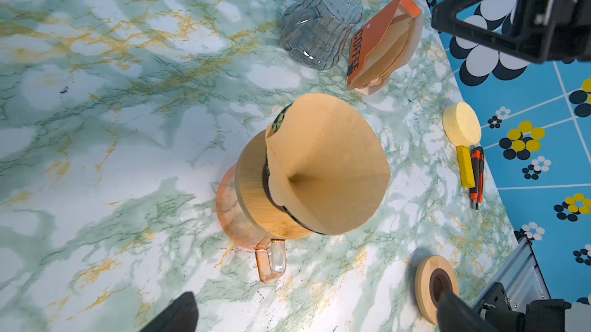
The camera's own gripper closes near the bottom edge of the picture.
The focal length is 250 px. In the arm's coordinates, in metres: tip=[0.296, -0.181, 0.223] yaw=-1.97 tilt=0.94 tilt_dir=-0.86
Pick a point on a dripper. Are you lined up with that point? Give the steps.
Dripper: at (278, 120)
Going straight down, the gripper lands at: (210, 275)
Offset right in the picture ~ 0.002 m
Offset up in the picture ~ 0.096 m
Picture right, in the arm's axes = (cos(yaw), sin(yaw)) = (cos(-1.97), sin(-1.97)) = (-0.389, -0.921)
Picture up, in the arm's axes = (-sin(yaw), cos(yaw)) = (0.921, -0.389)
Move = offset right * picture right + offset up * picture up = 0.002 * (-0.389, -0.921) + 0.096 * (0.921, -0.389) = (0.088, -0.039) m
New position = tip + move = (0.296, -0.181) + (0.088, -0.039) = (0.384, -0.220) m
Length of the move = sqrt(0.088**2 + (-0.039)**2) = 0.096 m
Lined up (within 0.02 m)? 0.096 >= 0.02, so no
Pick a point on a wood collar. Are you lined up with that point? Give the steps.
Wood collar: at (253, 186)
Going straight down, the gripper lands at: (210, 275)
Offset right in the picture ~ 0.007 m
Offset up in the picture ~ 0.069 m
Picture right, in the arm's axes = (cos(yaw), sin(yaw)) = (cos(-1.97), sin(-1.97)) = (-0.389, -0.921)
Picture up, in the arm's axes = (-sin(yaw), cos(yaw)) = (0.921, -0.389)
Move = offset right * picture right + offset up * picture up = 0.007 * (-0.389, -0.921) + 0.069 * (0.921, -0.389) = (0.061, -0.033) m
New position = tip + move = (0.296, -0.181) + (0.061, -0.033) = (0.357, -0.214) m
Length of the move = sqrt(0.061**2 + (-0.033)**2) = 0.069 m
Lined up (within 0.02 m)? 0.069 >= 0.02, so no
